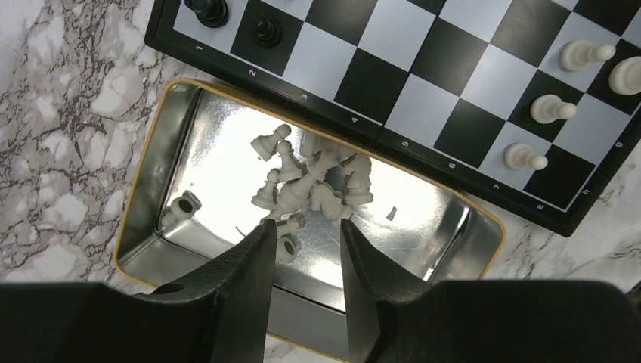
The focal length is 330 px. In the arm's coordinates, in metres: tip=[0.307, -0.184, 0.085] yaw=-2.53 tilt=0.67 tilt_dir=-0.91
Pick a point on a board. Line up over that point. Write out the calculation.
Board: pixel (419, 75)
Going straight down, the gripper lands at: (314, 195)
Offset right in the picture ≈ 0.059 m
Offset up in the picture ≈ 0.072 m
Picture right, in the arm's axes = (cos(yaw), sin(yaw)) = (cos(-2.53), sin(-2.53)) = (-0.819, -0.574)
Picture up, in the arm's axes = (-sin(yaw), cos(yaw)) = (0.574, -0.819)
Move = offset right · picture right + offset up · picture up = 0.059 · (-0.819, -0.574) + 0.072 · (0.574, -0.819) = (-0.007, -0.093) m
New position = tip + move = (0.307, -0.184) + (-0.007, -0.093) = (0.300, -0.277) m
Distance to move = √((-0.007)² + (-0.093)²) = 0.093 m
Already lined up (within 0.02 m)? 0.093 ≥ 0.02, so no
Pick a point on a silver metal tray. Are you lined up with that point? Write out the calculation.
Silver metal tray: pixel (423, 224)
Going straight down, the gripper lands at: (314, 195)
Offset right in the picture ≈ 0.072 m
Offset up in the picture ≈ -0.021 m
Picture right, in the arm's axes = (cos(yaw), sin(yaw)) = (cos(-2.53), sin(-2.53)) = (-0.819, -0.574)
Picture up, in the arm's axes = (-sin(yaw), cos(yaw)) = (0.574, -0.819)
Move = offset right · picture right + offset up · picture up = 0.072 · (-0.819, -0.574) + (-0.021) · (0.574, -0.819) = (-0.071, -0.024) m
New position = tip + move = (0.307, -0.184) + (-0.071, -0.024) = (0.236, -0.208) m
Distance to move = √((-0.071)² + (-0.024)²) = 0.075 m
Lined up (within 0.02 m)? 0.075 ≥ 0.02, so no
